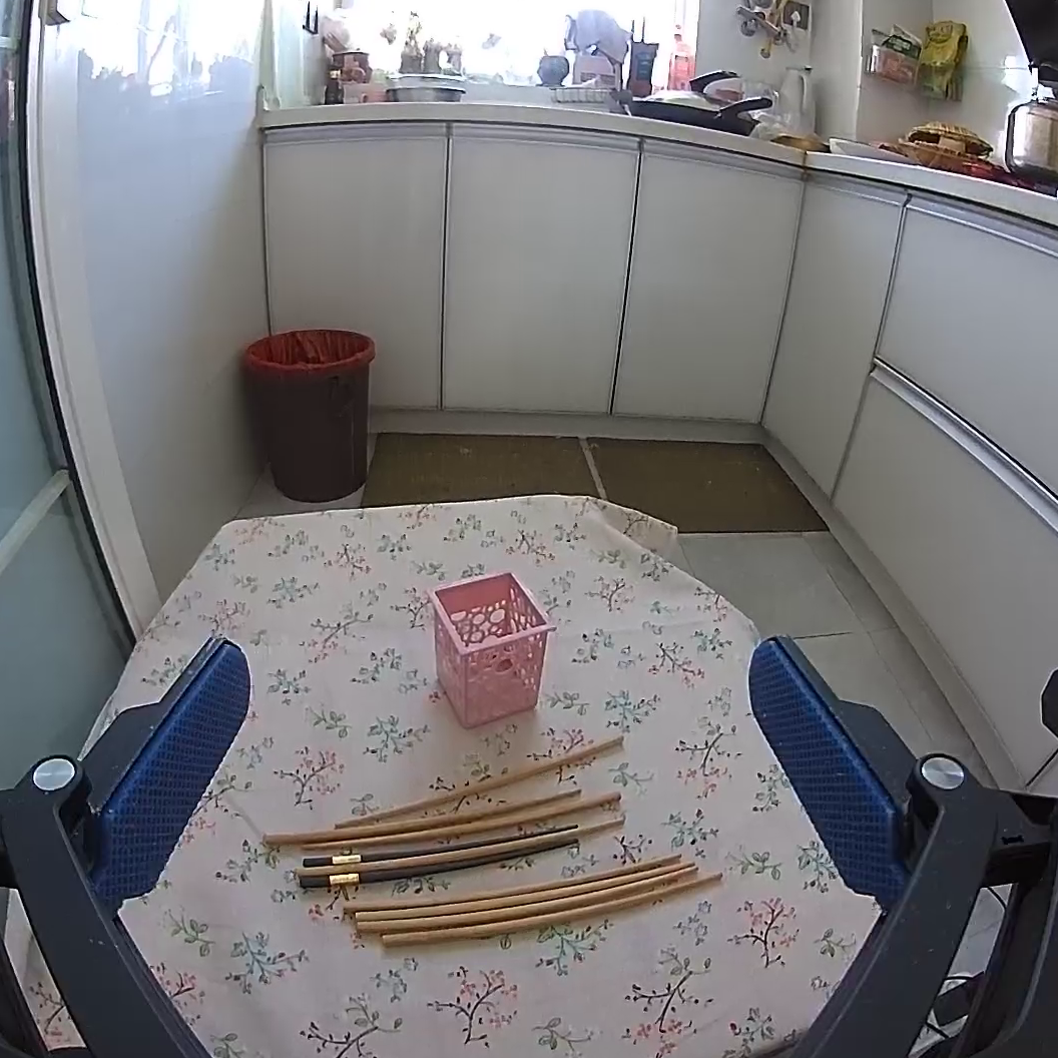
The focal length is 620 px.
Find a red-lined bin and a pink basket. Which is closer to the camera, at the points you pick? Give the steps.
Red-lined bin: pixel (310, 411), depth ≈ 112.3 cm
Pink basket: pixel (489, 652), depth ≈ 44.1 cm
Compare the depths: 44.1 < 112.3
Closer to the camera: pink basket
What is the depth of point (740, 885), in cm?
35.1
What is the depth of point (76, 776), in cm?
6.4
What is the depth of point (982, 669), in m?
0.682
